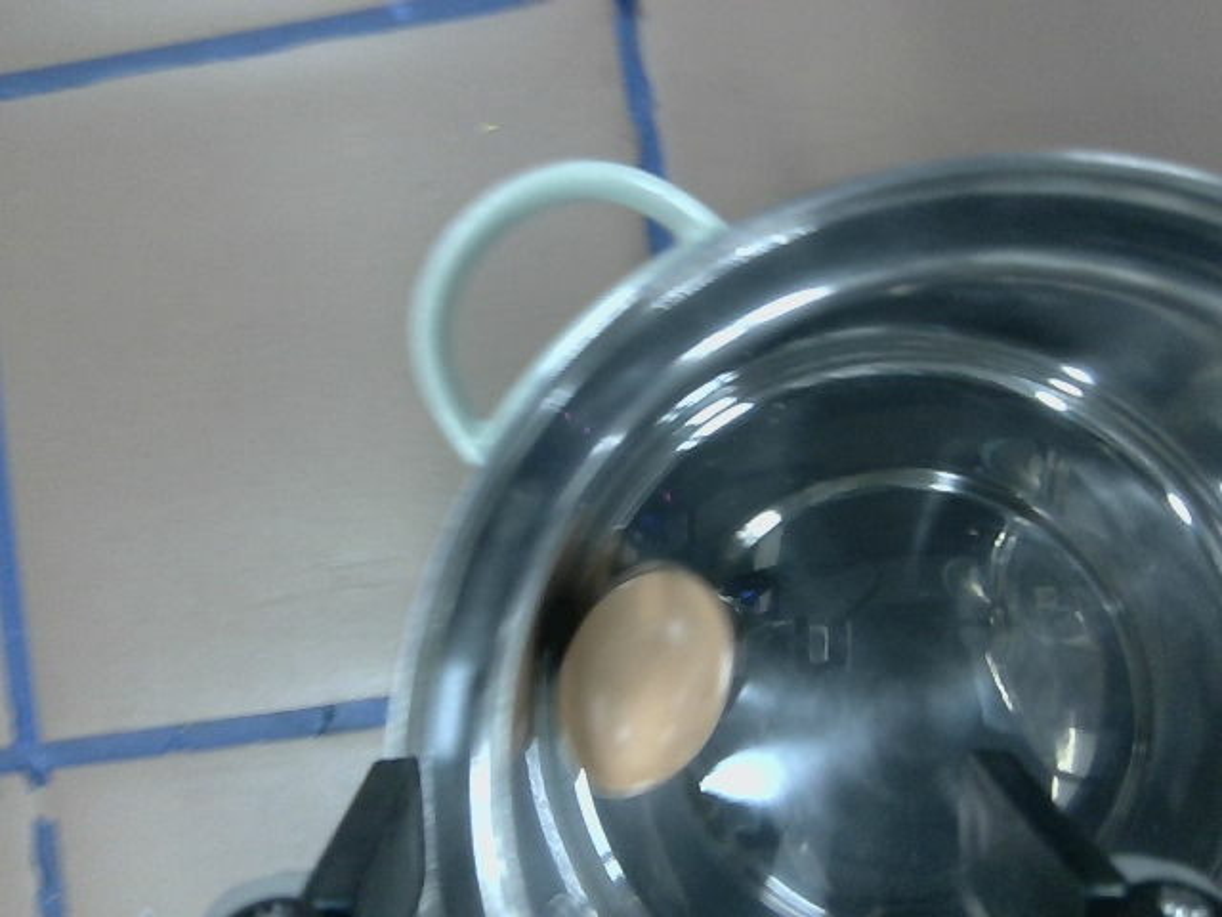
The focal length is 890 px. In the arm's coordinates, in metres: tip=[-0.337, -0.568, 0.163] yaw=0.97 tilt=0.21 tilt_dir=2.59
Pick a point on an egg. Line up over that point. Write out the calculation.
Egg: pixel (646, 667)
Going straight down, the gripper lands at: (668, 700)
Error right in the picture ≈ -0.005 m
Error up in the picture ≈ 0.010 m
Picture right, in the arm's axes = (cos(yaw), sin(yaw)) = (cos(0.97), sin(0.97)) = (0.565, 0.825)
Picture up, in the arm's axes = (-sin(yaw), cos(yaw)) = (-0.825, 0.565)
Move = error right * picture right + error up * picture up = -0.005 * (0.565, 0.825) + 0.010 * (-0.825, 0.565) = (-0.011, 0.002) m
Goal = tip + move = (-0.337, -0.568) + (-0.011, 0.002) = (-0.348, -0.566) m
Distance to move = sqrt((-0.011)^2 + 0.002^2) = 0.011 m
Already lined up (within 0.02 m)? 0.011 < 0.02, so yes
